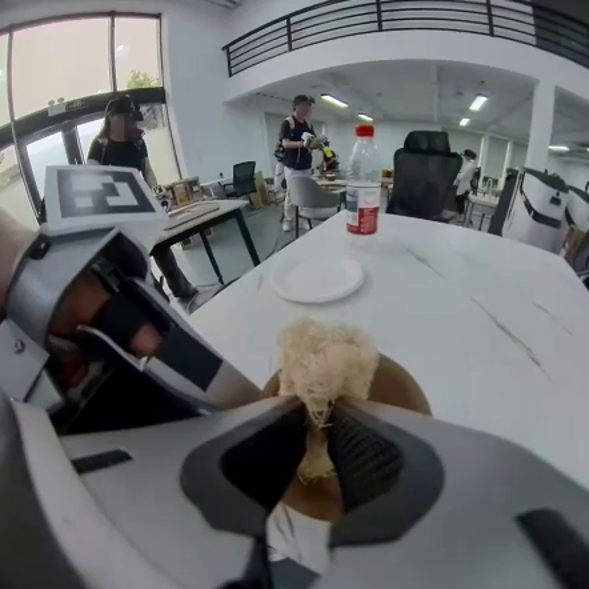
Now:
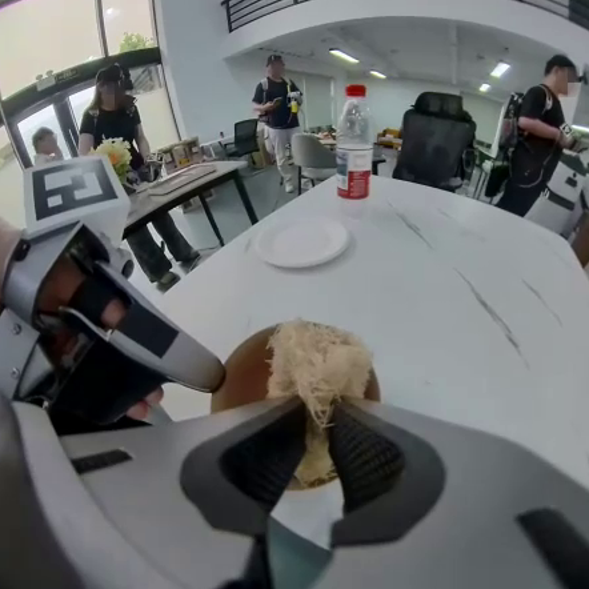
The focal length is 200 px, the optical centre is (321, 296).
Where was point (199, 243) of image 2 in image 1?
[198, 279]
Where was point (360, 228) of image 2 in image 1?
[372, 262]
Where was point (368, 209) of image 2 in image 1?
[376, 244]
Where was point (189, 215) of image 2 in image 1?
[189, 252]
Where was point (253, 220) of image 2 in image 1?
[255, 258]
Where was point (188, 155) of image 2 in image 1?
[189, 193]
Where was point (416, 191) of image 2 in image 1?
[420, 225]
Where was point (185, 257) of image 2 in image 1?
[184, 293]
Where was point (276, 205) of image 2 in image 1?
[277, 244]
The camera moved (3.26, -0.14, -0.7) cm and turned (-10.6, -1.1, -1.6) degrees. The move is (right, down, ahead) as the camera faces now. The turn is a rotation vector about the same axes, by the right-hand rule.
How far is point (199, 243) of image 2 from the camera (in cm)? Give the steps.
In image 1: (198, 279)
Lens distortion: too large to triangulate
Depth by eye ≈ 183.6 cm
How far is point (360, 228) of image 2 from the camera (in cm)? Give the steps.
In image 1: (372, 262)
Lens distortion: small
Without the rotation = (372, 262) rotated by (10.6, 1.1, 1.6) degrees = (380, 224)
Parallax in x = 380 - 360 = 20 px
Pixels from centre = 380 - 321 = 59 px
Depth = (focal length × move right - pixels from centre × move ahead) / parallax = (200 × 3.26 - 59 × (-0.7)) / 20 = (652 - (-41.3)) / 20 = 693.3 / 20 = 34.7 cm
